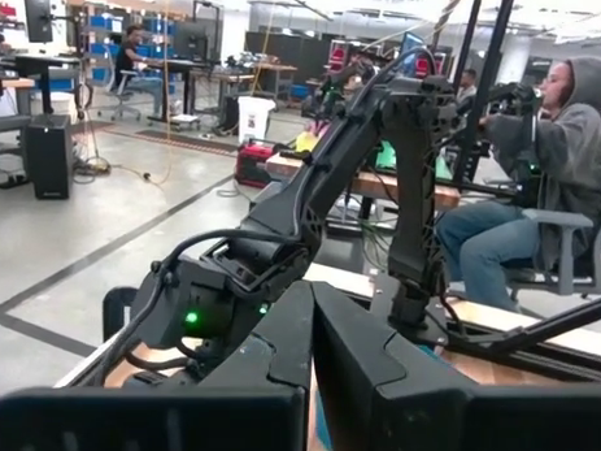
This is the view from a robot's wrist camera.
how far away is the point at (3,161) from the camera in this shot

369 centimetres

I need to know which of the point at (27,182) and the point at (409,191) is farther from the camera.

The point at (27,182)

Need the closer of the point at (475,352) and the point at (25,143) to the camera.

The point at (475,352)

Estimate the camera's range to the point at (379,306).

73 centimetres

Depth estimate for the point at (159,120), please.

601 centimetres

